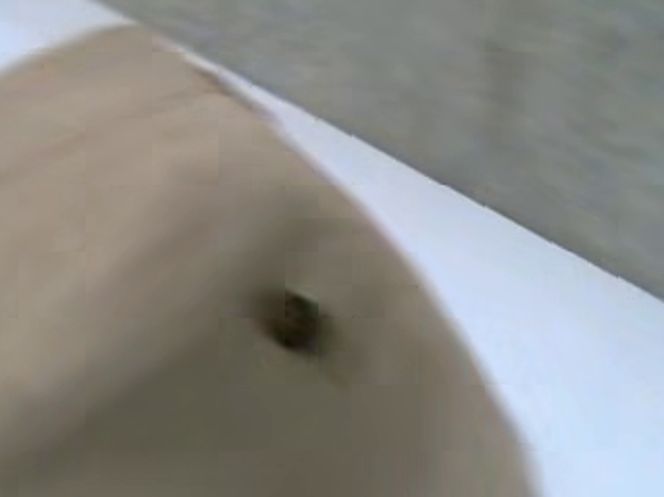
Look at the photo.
Looking at this photo, what's the depth of the spot at pixel (633, 321)? Reply in plain English. The z-distance from the camera to the spot at pixel (633, 321) is 22.4 inches.
What depth does the camera see the spot at pixel (313, 96) at? Reply in plain English. The camera is separated from the spot at pixel (313, 96) by 28.7 inches.
Report the depth value at the spot at pixel (519, 258). Reply in plain English. From the viewpoint of this photo, the spot at pixel (519, 258) is 23.4 inches away.
The spot at pixel (348, 113) — depth? Reply in plain English. Judging by eye, the spot at pixel (348, 113) is 28.1 inches from the camera.
Please report the distance between the lens and the spot at pixel (263, 32). Reply in plain English. The picture puts the spot at pixel (263, 32) at a depth of 29.1 inches.
More than 40 inches between the camera and the spot at pixel (161, 11)? Write 1 for yes and 0 for no. 0
distance camera the spot at pixel (419, 165)
Reply in plain English. In camera coordinates, the spot at pixel (419, 165) has a depth of 27.3 inches.
Checking: how far is the spot at pixel (313, 96) from the spot at pixel (161, 11)? Reply in plain English. Going straight from the spot at pixel (313, 96) to the spot at pixel (161, 11) covers 7.7 inches.
